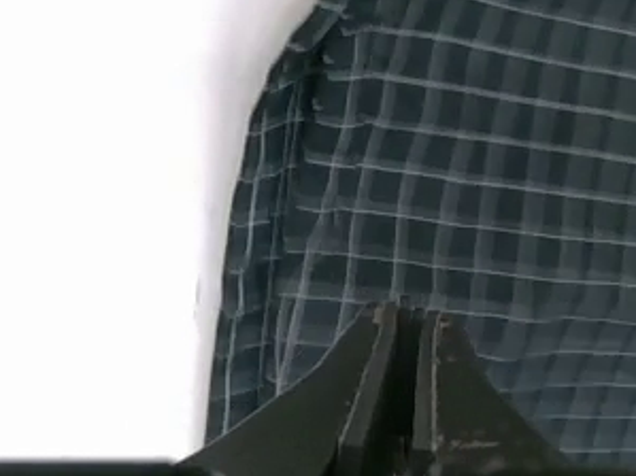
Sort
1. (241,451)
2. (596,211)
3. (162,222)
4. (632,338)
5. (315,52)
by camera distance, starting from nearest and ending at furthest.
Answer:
(241,451) < (315,52) < (162,222) < (596,211) < (632,338)

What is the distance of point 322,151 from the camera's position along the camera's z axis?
0.926 feet

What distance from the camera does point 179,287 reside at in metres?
0.296

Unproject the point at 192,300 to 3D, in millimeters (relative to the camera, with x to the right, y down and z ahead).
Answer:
(-42, 22, 298)

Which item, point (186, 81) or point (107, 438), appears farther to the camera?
point (107, 438)

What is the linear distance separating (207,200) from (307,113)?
4.6 centimetres

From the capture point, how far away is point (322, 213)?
0.291m

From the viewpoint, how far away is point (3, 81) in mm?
265

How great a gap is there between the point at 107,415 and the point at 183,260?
0.062 metres

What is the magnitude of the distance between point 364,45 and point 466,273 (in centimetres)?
9.4

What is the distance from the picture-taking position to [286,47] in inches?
10.44

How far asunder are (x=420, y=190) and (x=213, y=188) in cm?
7.1

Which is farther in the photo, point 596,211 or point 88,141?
point 596,211

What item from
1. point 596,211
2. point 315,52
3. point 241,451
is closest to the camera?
point 241,451

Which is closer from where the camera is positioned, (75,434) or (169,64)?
(169,64)

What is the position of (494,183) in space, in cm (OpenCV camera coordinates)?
(6.5, -2.0, 30.2)

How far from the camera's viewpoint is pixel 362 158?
287 millimetres

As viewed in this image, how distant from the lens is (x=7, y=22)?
0.853 ft

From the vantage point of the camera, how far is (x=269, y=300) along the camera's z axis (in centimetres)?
29.6

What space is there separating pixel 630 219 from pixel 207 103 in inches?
6.60

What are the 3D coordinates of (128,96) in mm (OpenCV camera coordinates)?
(-58, -45, 273)

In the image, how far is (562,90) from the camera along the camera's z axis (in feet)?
0.965

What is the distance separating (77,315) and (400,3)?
14.8 cm
